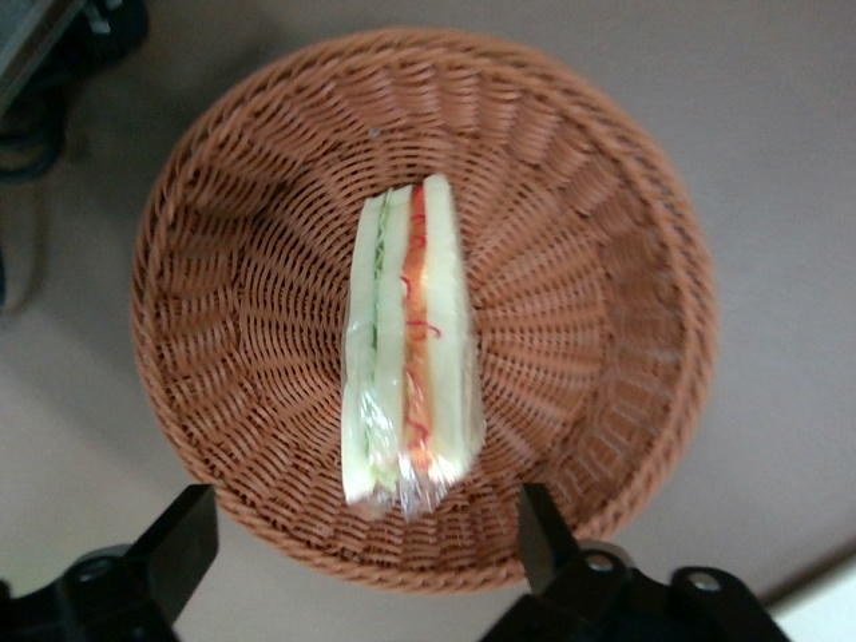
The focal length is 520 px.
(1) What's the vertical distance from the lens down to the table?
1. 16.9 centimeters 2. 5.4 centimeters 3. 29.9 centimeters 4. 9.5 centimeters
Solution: 3
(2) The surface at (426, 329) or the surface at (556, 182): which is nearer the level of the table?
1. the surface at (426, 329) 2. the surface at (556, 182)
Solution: 2
